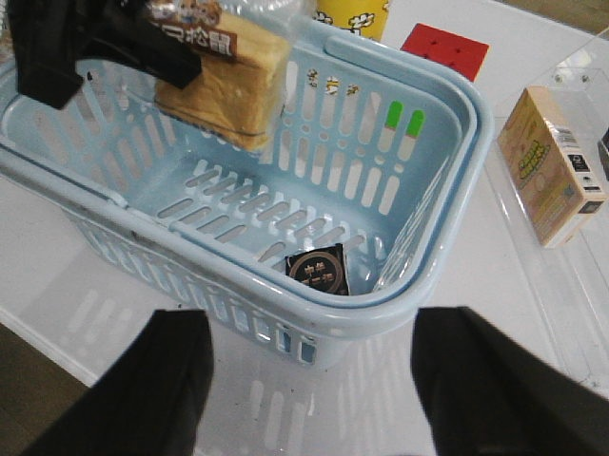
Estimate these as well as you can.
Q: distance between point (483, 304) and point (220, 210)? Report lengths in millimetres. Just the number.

275

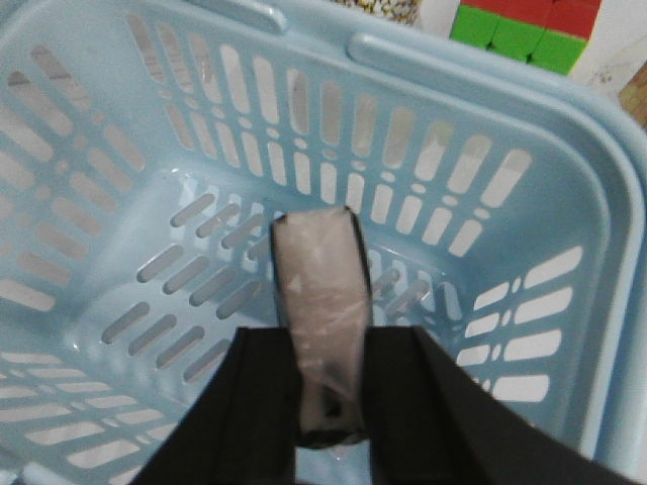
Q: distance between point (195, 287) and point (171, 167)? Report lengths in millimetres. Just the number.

99

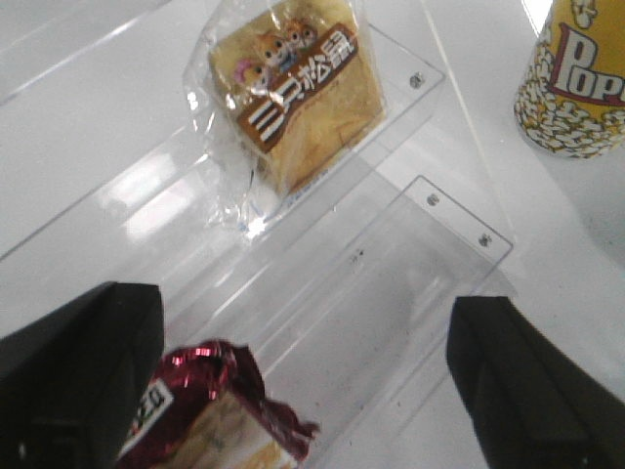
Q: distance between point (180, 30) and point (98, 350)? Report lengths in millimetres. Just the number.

443

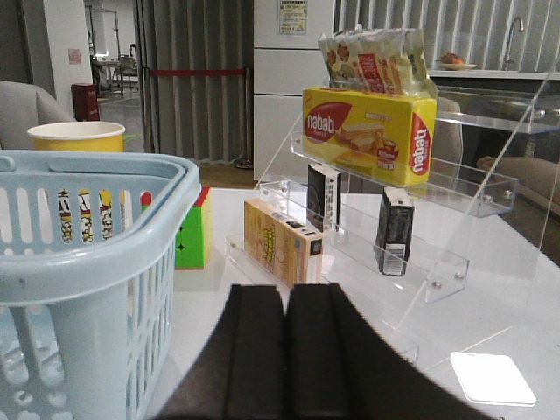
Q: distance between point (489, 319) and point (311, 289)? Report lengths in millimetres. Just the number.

458

